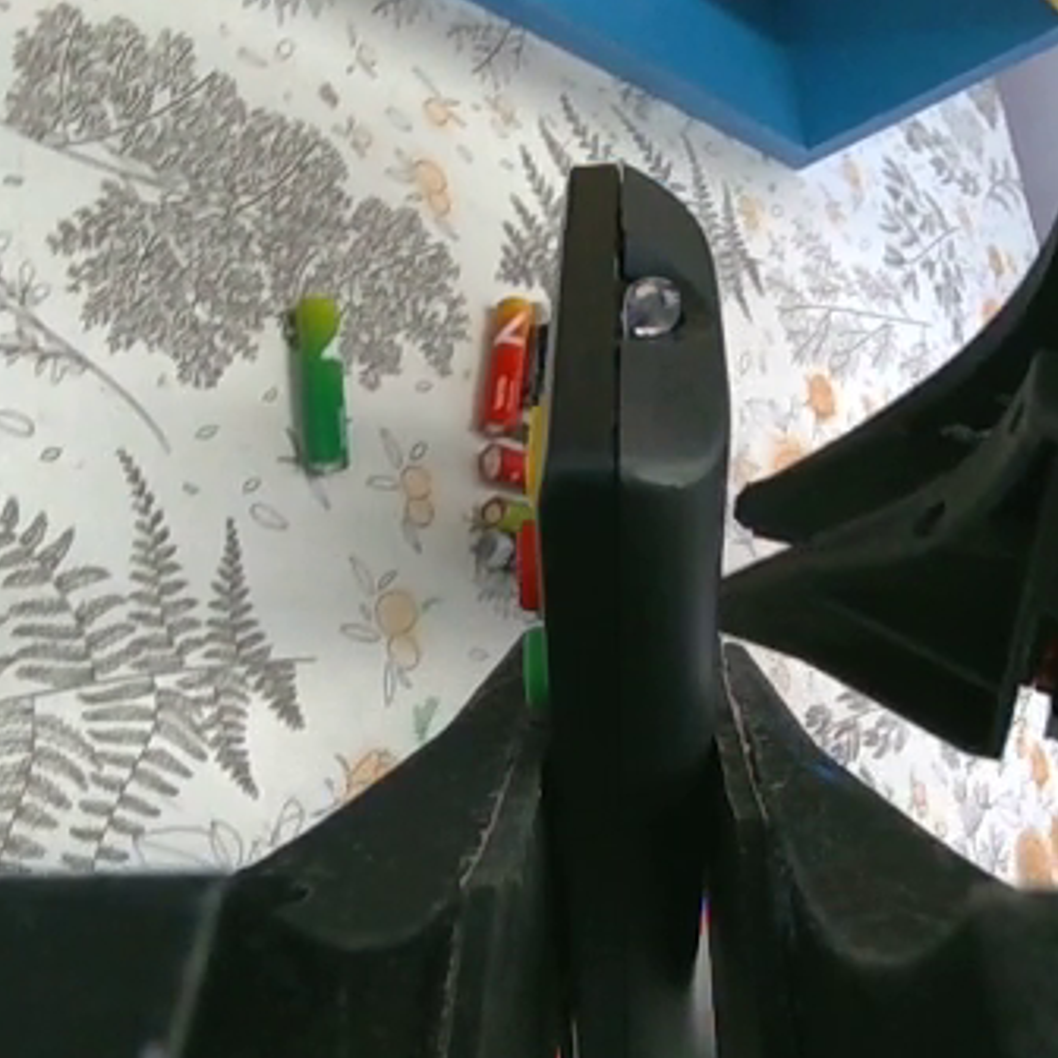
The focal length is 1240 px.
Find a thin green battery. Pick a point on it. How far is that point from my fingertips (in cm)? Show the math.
Where the fingertips would meet: at (637, 668), depth: about 14.9 cm
Thin green battery: at (313, 319), depth: about 29.9 cm
Ahead = object depth - fingertip depth = 29.9 - 14.9 = 15.0 cm
Right of the fingertips: about -8.0 cm
Down from the fingertips: about -6.6 cm
Straight-line distance = sqrt(ahead^2 + right^2 + down^2) = sqrt(15.0^2 + (-8.0)^2 + (-6.6)^2) = 18.2 cm
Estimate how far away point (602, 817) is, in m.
0.097
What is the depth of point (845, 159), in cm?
59.4
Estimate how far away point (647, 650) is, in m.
0.089
